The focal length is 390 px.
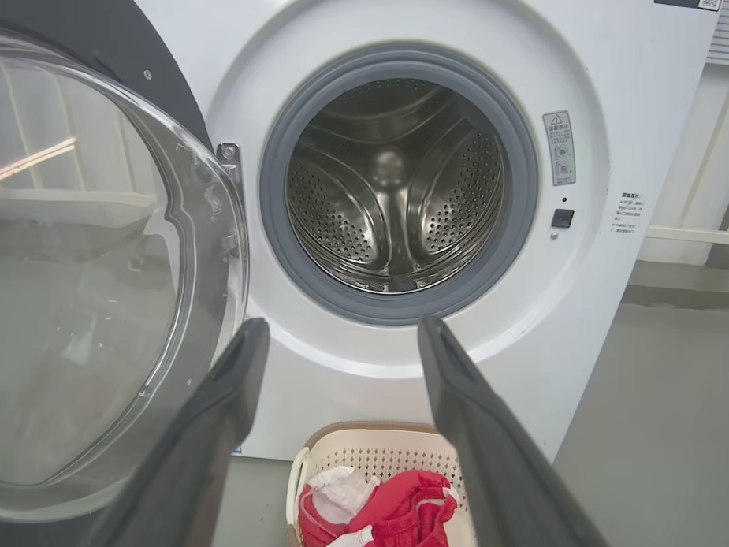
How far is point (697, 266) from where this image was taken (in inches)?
51.88

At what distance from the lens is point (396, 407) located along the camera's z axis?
0.582 m

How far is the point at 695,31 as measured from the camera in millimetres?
342

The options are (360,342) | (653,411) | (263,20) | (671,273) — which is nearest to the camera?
(263,20)

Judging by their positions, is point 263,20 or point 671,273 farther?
point 671,273

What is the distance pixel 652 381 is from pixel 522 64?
3.068 feet

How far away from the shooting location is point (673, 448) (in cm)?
77.0

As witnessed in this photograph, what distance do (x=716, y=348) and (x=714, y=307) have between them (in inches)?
5.89

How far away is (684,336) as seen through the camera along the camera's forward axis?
119.2cm

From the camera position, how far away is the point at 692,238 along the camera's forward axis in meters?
1.288

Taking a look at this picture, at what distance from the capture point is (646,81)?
373mm

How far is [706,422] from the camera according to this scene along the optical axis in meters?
0.853

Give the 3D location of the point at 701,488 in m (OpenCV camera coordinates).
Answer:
(0.621, 0.396, 0.688)

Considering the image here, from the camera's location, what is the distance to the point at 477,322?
52.1 cm

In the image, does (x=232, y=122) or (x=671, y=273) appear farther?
(x=671, y=273)

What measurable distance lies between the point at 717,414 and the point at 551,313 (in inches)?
29.89

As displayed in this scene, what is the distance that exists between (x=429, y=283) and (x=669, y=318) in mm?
1136

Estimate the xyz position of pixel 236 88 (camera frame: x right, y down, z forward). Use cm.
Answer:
(-14.1, -20.5, 42.3)

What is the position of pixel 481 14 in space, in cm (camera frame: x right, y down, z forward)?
(11.2, -24.7, 37.7)

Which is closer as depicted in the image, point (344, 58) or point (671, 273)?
point (344, 58)

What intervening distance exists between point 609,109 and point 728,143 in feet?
3.874

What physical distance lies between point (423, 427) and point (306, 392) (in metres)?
0.190

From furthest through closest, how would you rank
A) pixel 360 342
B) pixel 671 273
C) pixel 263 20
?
pixel 671 273
pixel 360 342
pixel 263 20
